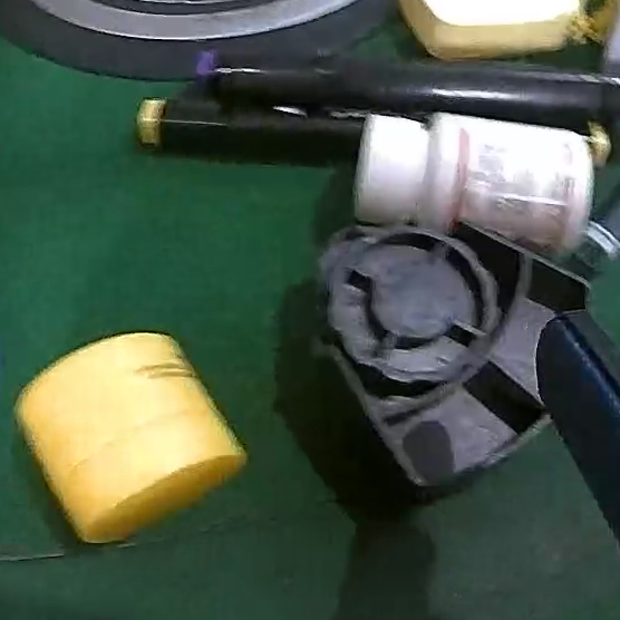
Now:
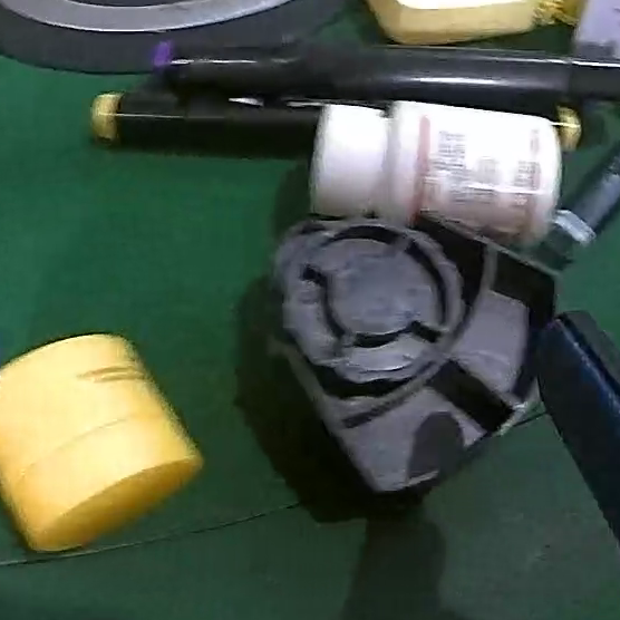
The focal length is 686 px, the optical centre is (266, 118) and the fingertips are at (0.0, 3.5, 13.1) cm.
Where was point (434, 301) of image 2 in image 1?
[472, 307]
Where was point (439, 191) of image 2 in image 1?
[477, 200]
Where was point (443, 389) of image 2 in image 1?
[477, 391]
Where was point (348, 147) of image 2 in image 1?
[389, 158]
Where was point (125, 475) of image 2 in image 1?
[174, 469]
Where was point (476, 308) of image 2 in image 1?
[511, 314]
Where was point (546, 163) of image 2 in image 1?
[580, 176]
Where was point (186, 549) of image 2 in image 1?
[223, 544]
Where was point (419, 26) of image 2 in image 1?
[455, 41]
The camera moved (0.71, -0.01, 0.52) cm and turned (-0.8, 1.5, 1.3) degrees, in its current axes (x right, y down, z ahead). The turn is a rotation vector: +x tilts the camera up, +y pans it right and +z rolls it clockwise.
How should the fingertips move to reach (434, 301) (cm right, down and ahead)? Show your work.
Same point in image 1: (472, 307)
Lens distortion: too large to triangulate
Depth by eye ≈ 14.3 cm
Right of the camera ≈ 3.7 cm
Down from the camera ≈ 4.0 cm
Offset = (right, down, depth) - fingertips = (3.7, 4.0, 14.3) - (0.0, 3.5, 13.1) = (3.7, 0.5, 1.2) cm
Would closing now pinch that exact spot? maybe
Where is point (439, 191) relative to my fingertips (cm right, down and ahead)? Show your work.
Same point in image 1: (477, 200)
Lens distortion: too large to triangulate
Depth by eye ≈ 16.6 cm
Right of the camera = (x - centre x) * depth / focal length = (439 - 266) * 16.6 / 686 = 4.2 cm
Down from the camera = (y - centre y) * depth / focal length = (191 - 118) * 16.6 / 686 = 1.8 cm
Offset = (right, down, depth) - fingertips = (4.2, 1.8, 16.6) - (0.0, 3.5, 13.1) = (4.2, -1.7, 3.5) cm
Would closing now pinch that exact spot? no
